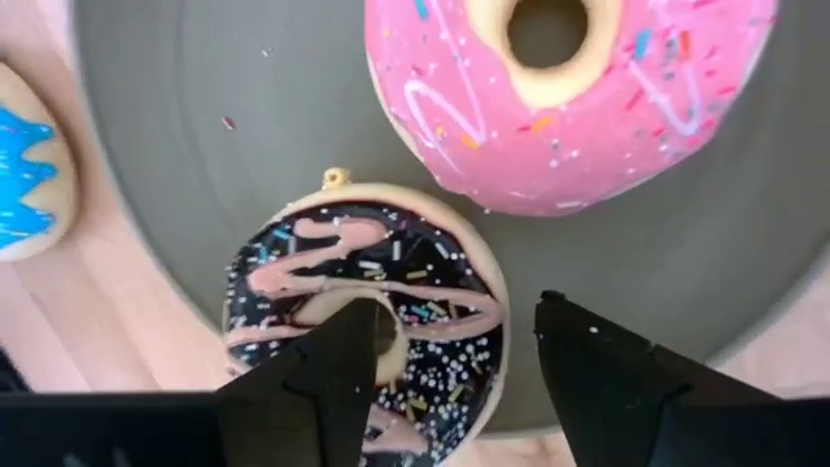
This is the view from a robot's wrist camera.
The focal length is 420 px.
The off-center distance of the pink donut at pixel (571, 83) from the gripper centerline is 19 mm right.
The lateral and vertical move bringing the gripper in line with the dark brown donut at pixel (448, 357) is 3 mm left and 7 mm down.
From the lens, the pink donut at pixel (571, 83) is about 81 mm away.
